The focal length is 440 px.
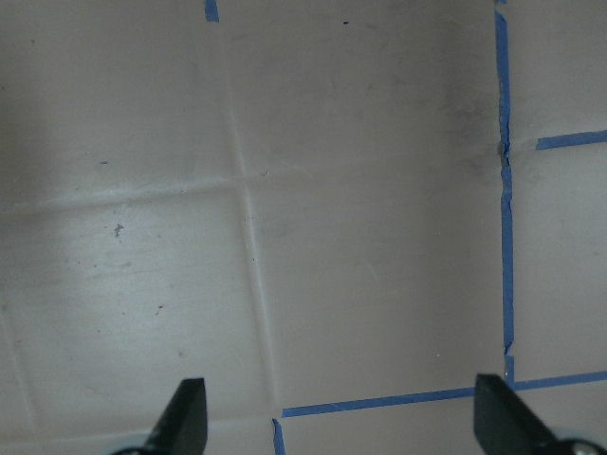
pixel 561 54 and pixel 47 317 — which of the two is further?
pixel 47 317

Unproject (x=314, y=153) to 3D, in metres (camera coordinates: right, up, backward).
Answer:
(0.008, 0.064, -0.368)

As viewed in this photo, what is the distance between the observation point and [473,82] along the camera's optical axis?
1.173 ft

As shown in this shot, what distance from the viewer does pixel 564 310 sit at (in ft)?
1.315

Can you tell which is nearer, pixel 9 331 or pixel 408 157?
pixel 408 157

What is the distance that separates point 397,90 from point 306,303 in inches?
7.82

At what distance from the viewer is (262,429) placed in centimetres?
42.7

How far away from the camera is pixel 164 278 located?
1.282ft

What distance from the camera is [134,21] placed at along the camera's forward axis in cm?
34.5

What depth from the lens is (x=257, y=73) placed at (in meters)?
0.354

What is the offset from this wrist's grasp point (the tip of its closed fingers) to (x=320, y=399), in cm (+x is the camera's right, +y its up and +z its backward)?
(0.2, -10.5, -25.9)

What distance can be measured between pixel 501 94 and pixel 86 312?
15.93 inches

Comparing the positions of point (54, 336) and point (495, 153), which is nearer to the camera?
point (495, 153)

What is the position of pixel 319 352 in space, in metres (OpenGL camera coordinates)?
(0.013, -0.114, -0.408)

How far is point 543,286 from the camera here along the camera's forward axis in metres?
0.396

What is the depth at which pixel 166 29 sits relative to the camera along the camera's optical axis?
347 mm

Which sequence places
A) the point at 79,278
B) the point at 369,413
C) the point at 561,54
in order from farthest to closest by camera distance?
the point at 369,413, the point at 79,278, the point at 561,54

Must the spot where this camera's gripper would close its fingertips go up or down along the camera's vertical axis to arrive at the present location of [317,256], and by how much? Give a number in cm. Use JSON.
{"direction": "up", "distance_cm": 3.4}

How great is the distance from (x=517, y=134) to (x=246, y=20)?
0.787 feet

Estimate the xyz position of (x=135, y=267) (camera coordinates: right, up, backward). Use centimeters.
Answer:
(-15.0, -3.4, -38.8)

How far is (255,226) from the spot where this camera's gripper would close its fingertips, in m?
0.236

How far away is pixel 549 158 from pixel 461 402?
0.783ft

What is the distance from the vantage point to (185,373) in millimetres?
411

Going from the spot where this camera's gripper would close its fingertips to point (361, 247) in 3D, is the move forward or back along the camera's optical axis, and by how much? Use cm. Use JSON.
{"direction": "forward", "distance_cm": 22.6}

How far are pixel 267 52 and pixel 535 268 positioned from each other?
0.296m

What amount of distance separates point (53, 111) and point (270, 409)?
0.326m

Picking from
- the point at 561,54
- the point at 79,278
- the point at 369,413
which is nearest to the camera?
the point at 561,54
